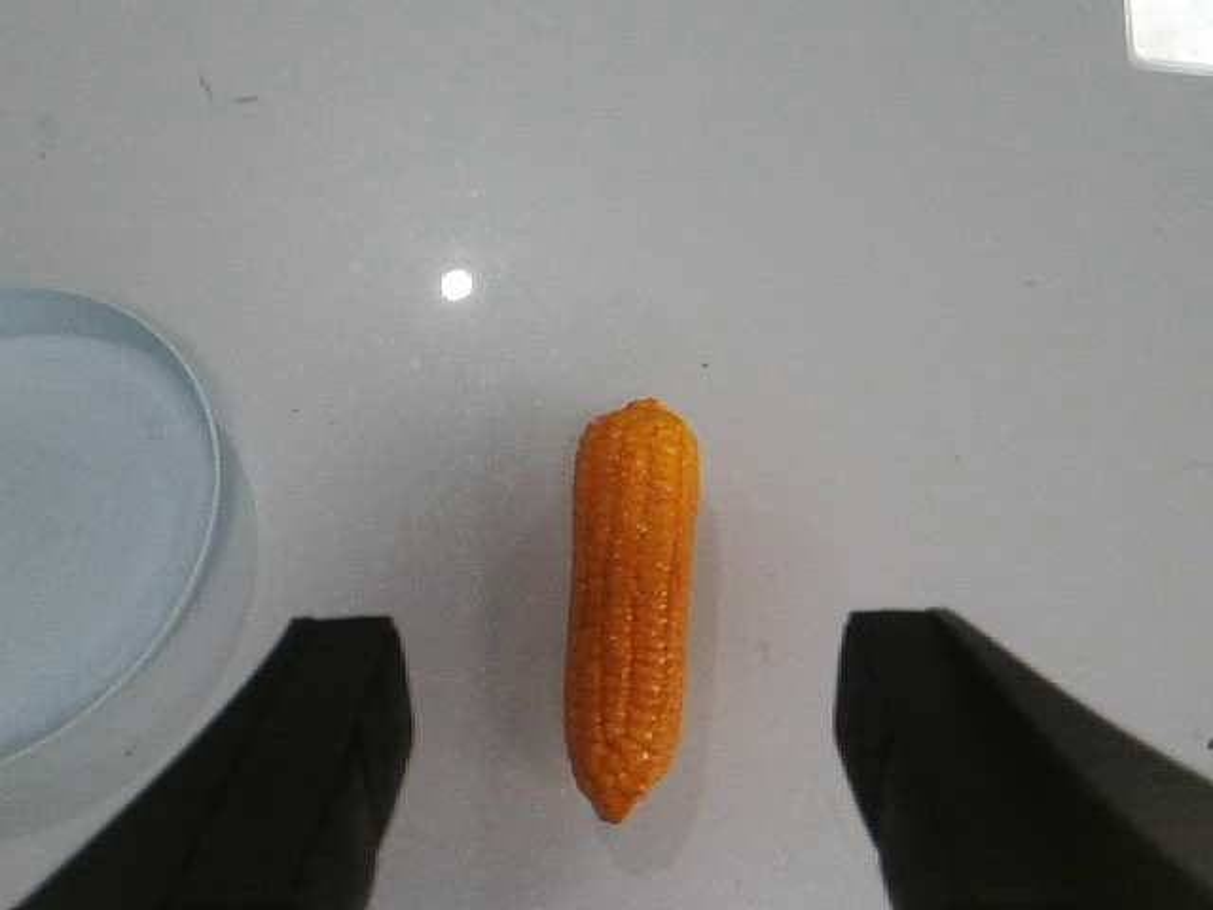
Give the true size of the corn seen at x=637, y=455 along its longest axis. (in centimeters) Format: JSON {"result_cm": 13.7}
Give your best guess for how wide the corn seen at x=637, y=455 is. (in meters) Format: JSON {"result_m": 0.038}
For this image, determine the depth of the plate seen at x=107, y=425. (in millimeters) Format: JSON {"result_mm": 367}
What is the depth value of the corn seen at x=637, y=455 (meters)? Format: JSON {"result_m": 0.312}
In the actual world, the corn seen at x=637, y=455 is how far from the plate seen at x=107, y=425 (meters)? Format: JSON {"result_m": 0.212}
